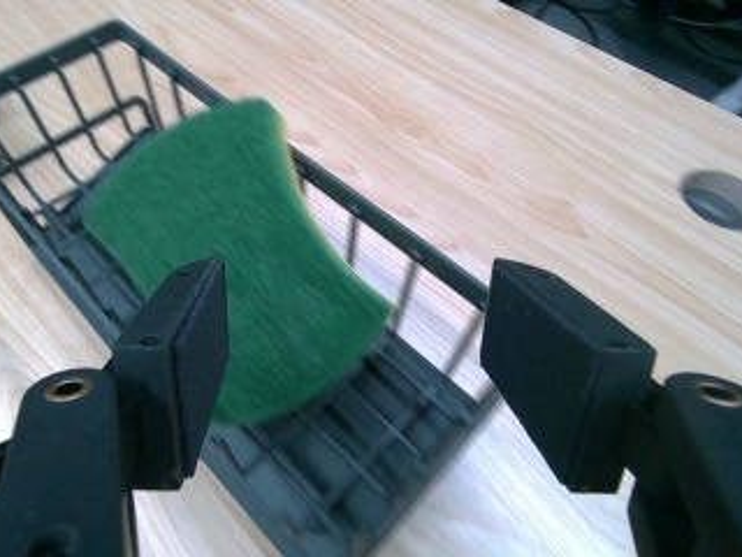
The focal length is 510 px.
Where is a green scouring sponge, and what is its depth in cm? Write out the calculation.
Position in the image: (198, 200)
Edges: (159, 136), (326, 387)
Size in the image = √((326 − 159)² + (387 − 136)²) = 301 px
Real size ≈ 9.9 cm
Distance = focal length × real size ÷ size in the image = 510 × 9.9 ÷ 301 = 16.8 cm
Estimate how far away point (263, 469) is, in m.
0.210
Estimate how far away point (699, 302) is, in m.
0.272
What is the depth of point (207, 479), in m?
0.220
